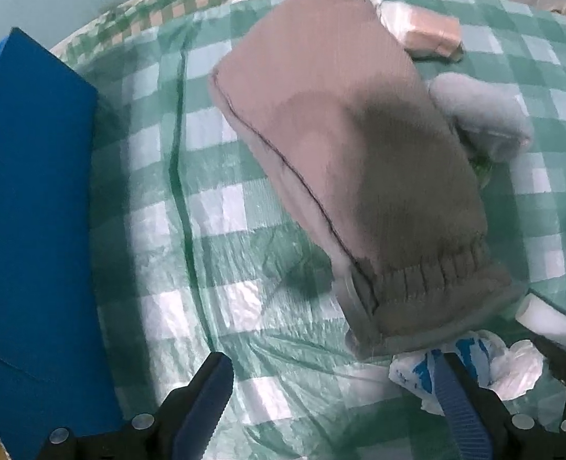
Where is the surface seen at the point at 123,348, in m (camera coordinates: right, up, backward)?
(-0.115, -0.077, -0.195)

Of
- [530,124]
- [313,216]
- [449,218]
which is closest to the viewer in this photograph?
[449,218]

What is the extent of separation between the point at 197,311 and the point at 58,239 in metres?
0.11

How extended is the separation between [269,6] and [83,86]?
15.8cm

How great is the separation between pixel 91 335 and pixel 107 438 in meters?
0.15

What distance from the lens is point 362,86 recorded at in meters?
0.13

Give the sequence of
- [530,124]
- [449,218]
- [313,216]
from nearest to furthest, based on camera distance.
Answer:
[449,218]
[313,216]
[530,124]

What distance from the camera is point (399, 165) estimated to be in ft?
0.41

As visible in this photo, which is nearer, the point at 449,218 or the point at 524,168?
the point at 449,218

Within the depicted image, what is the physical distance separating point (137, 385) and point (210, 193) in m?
0.14

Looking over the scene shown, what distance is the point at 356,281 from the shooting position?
0.13m

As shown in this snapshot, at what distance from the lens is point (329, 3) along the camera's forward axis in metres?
0.14

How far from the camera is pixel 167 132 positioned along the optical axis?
0.21 m

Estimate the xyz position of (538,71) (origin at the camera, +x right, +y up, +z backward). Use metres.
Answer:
(0.199, 0.142, -0.179)

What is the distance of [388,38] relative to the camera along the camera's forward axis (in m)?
0.13

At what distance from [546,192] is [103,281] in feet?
1.05

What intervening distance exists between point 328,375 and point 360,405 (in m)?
0.03

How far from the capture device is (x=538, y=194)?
169mm

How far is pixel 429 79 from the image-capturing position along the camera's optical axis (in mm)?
189

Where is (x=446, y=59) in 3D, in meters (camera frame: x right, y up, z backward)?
(0.112, 0.129, -0.189)

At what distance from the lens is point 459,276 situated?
4.36 inches

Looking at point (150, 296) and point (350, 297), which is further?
point (150, 296)
